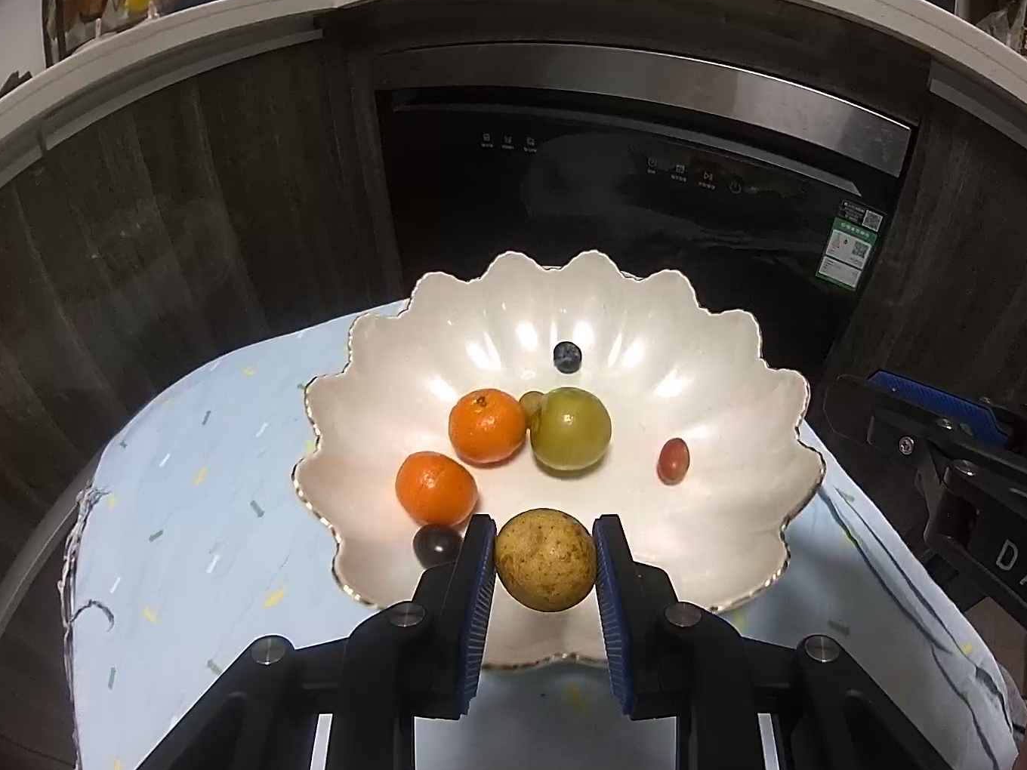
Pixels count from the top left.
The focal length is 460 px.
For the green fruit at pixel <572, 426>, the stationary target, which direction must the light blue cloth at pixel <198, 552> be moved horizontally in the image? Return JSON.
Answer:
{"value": "right"}
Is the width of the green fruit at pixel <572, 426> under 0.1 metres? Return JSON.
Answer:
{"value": true}
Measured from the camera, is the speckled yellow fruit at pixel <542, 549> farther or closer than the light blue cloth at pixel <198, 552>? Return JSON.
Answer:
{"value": "closer"}
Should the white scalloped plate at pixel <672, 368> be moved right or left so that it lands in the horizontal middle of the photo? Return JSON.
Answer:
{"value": "left"}
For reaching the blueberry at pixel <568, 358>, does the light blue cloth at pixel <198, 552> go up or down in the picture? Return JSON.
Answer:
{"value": "up"}
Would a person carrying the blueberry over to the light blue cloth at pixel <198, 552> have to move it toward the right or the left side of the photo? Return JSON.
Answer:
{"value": "left"}
